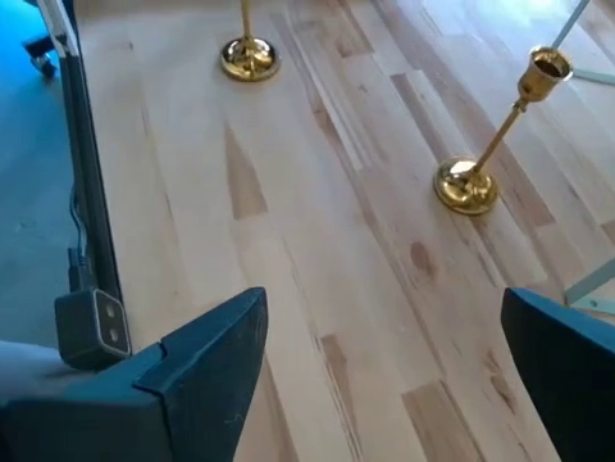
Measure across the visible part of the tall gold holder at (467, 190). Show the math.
Real size: about 16.3 cm
Opposite edges: (452, 208), (548, 48)
Size in pixels = sqrt((548 - 452)^2 + (208 - 48)^2) = 187 px
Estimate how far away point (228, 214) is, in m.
0.38
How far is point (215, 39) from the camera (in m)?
0.48
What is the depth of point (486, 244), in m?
0.40
